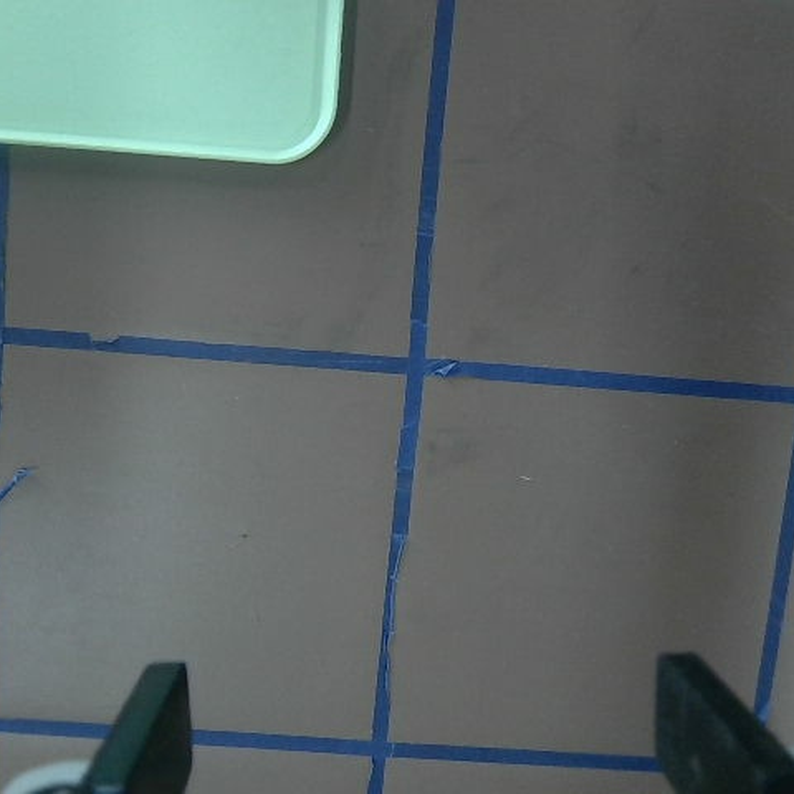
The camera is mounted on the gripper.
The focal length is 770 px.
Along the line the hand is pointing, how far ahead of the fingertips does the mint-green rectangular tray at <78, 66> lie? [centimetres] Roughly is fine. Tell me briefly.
Roughly 28 cm.

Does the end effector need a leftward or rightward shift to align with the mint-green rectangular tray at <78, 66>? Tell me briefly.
Left, I think.

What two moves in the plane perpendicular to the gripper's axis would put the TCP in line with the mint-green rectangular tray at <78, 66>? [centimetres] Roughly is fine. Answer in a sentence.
You'd move 17 cm to the left and 21 cm up.

